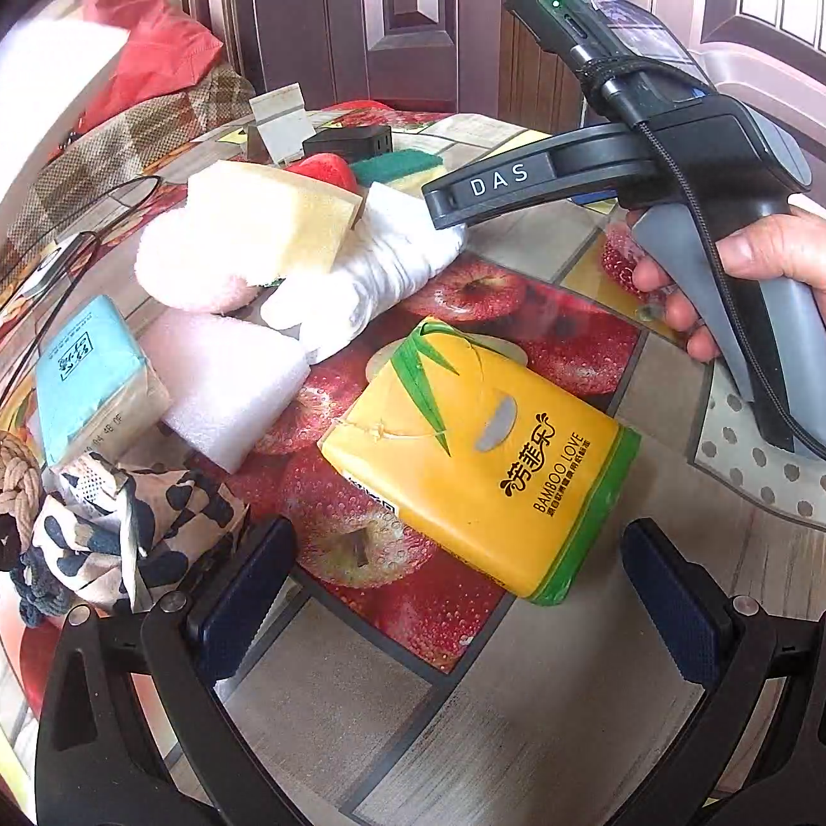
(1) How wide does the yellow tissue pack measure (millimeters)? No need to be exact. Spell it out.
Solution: seventy-one millimetres
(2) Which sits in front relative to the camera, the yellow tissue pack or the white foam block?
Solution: the yellow tissue pack
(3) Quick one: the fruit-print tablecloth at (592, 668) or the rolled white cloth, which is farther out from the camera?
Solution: the rolled white cloth
